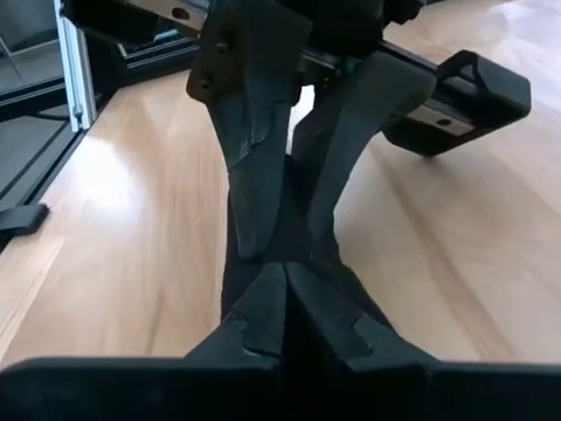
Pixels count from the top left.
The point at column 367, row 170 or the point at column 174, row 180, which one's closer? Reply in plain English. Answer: That's the point at column 367, row 170.
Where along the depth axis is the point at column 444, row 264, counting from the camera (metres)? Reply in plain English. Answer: It's 0.148 m away.
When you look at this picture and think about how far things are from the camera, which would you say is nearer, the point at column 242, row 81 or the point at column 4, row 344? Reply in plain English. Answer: That's the point at column 242, row 81.
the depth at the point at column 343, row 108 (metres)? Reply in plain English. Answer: Close to 0.133 m.
